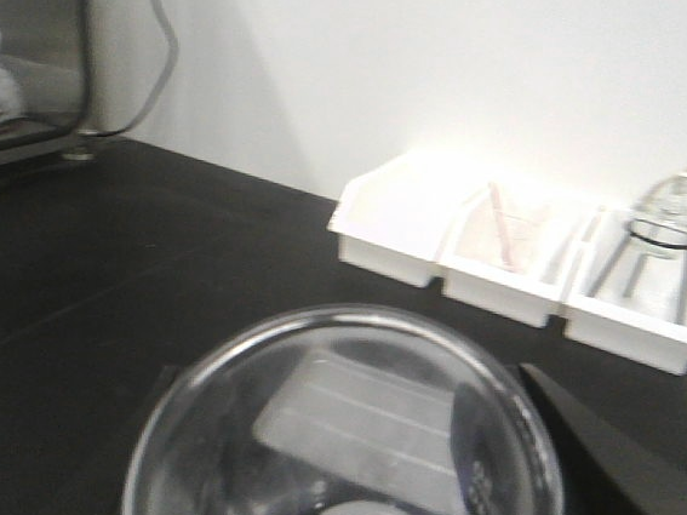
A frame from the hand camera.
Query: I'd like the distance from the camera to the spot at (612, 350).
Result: 71 cm.
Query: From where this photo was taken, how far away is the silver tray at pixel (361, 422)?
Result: 11 cm.
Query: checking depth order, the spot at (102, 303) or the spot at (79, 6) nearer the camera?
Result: The spot at (102, 303).
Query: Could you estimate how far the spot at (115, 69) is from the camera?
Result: 120 cm.
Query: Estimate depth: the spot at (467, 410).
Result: 11 cm.
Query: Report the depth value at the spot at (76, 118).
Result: 107 cm.
